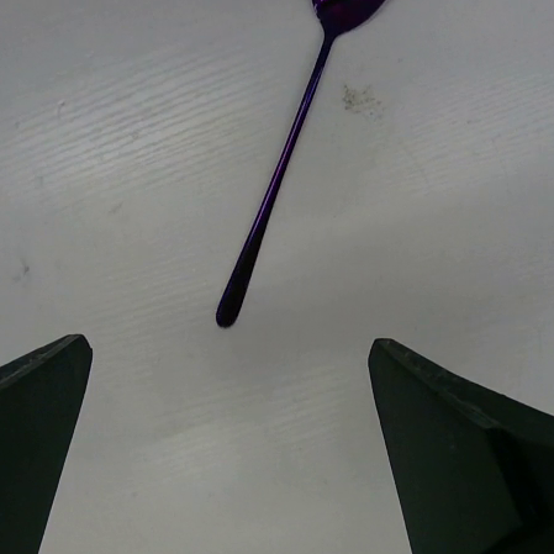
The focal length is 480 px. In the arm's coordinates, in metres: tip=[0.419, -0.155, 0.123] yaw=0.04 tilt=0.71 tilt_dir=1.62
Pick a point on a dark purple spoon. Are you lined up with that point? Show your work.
Dark purple spoon: at (343, 10)
Where the gripper would land if it went straight down: (237, 290)
Offset right in the image ≈ 0.048 m
Offset up in the image ≈ 0.130 m
Image right, in the arm's axes = (cos(yaw), sin(yaw)) = (cos(0.04), sin(0.04)) = (0.999, 0.040)
Image up, in the arm's axes = (-sin(yaw), cos(yaw)) = (-0.040, 0.999)
Move = offset right · image right + offset up · image up = 0.048 · (0.999, 0.040) + 0.130 · (-0.040, 0.999) = (0.043, 0.132) m
Goal = tip + move = (0.419, -0.155) + (0.043, 0.132) = (0.462, -0.023) m
Distance to move = √(0.043² + 0.132²) = 0.139 m
Lined up (within 0.02 m)? 0.139 ≥ 0.02, so no
